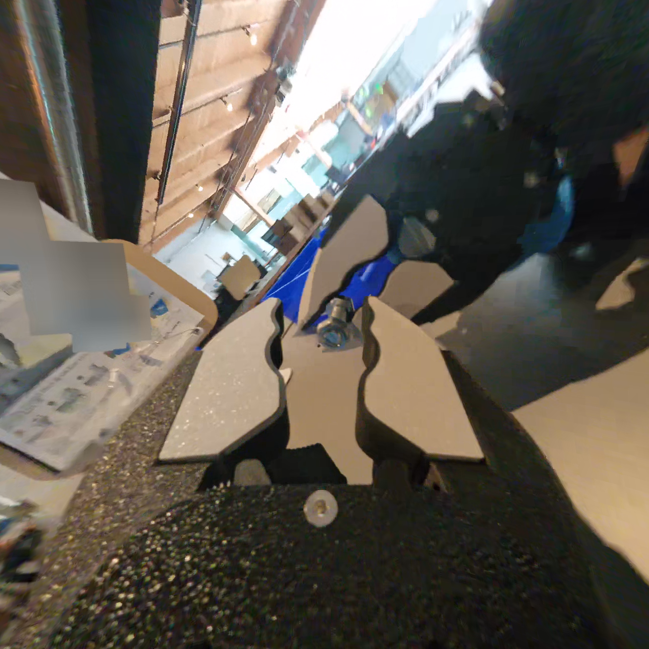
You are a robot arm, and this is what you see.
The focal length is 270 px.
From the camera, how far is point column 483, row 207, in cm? 12.9
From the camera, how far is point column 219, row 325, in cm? 249.3
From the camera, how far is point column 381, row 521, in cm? 4.7
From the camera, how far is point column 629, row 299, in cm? 15.1
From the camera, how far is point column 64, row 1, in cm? 186.2
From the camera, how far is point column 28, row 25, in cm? 156.3
